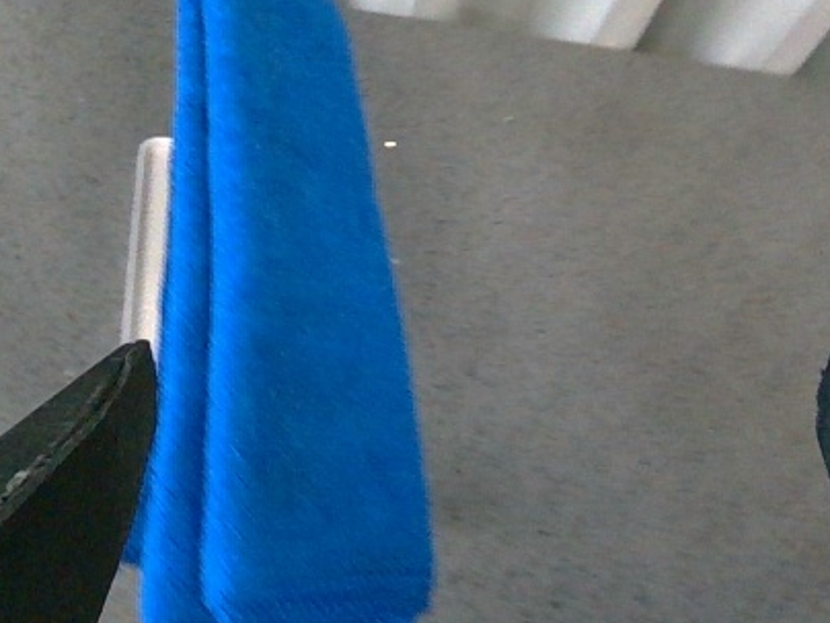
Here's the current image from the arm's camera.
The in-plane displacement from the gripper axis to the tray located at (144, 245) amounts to 15 centimetres to the left and 18 centimetres down.
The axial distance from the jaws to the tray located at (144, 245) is 30 centimetres.
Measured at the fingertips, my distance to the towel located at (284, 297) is 19 centimetres.
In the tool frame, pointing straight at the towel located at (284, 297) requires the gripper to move down.
